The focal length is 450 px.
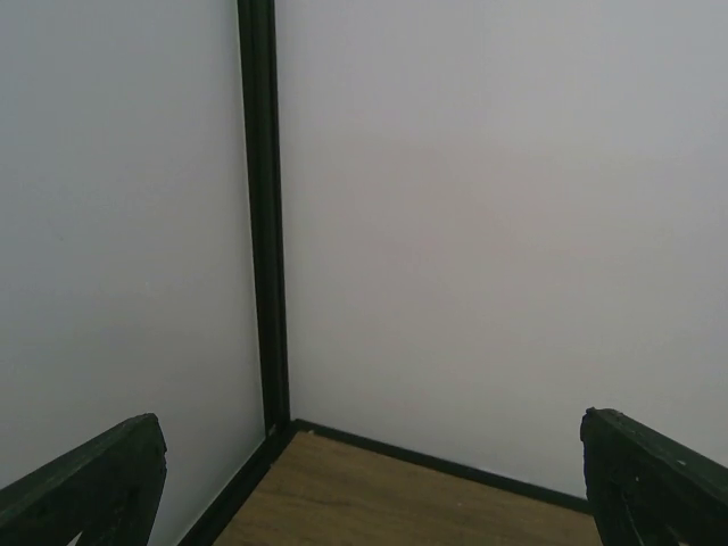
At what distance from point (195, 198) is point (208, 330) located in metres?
0.154

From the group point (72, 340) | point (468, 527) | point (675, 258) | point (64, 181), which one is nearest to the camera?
point (64, 181)

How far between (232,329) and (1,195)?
306mm

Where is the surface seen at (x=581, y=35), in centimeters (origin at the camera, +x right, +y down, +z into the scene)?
(19.1, -21.6, 39.5)

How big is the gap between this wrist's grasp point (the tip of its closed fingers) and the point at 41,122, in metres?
0.346

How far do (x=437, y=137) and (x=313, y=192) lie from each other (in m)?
0.165

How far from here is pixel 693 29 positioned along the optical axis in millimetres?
368

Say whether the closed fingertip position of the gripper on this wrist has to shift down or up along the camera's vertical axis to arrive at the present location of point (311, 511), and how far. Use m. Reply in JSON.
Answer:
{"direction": "down", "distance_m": 0.233}

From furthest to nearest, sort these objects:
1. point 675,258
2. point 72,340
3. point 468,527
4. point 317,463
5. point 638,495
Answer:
point 317,463
point 468,527
point 675,258
point 72,340
point 638,495

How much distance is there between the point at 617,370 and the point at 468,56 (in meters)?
0.366

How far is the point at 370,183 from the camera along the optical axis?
51.4 cm

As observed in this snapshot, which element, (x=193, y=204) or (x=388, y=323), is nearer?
(x=193, y=204)

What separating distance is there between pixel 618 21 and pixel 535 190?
0.520ft

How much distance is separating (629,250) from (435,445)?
0.348 metres

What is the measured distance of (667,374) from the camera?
467mm

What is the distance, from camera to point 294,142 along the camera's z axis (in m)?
0.533

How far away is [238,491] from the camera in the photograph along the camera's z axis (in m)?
0.556

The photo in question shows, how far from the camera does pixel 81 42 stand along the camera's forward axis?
32.7 cm

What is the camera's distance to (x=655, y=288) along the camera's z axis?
442 mm

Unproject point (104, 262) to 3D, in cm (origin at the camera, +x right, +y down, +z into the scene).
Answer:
(-22.4, -1.2, 37.4)

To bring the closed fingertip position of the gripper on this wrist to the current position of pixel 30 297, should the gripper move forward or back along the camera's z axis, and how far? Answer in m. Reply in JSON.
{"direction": "forward", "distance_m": 0.225}

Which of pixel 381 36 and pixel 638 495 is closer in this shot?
pixel 638 495

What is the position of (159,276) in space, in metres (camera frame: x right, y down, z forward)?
(-0.205, 0.000, 0.436)

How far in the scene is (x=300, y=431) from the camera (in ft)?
2.058

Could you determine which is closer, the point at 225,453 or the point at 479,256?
the point at 479,256

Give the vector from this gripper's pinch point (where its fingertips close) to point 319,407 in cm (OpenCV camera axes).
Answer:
(-7.4, 16.0, 56.7)

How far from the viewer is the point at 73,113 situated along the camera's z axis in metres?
0.330
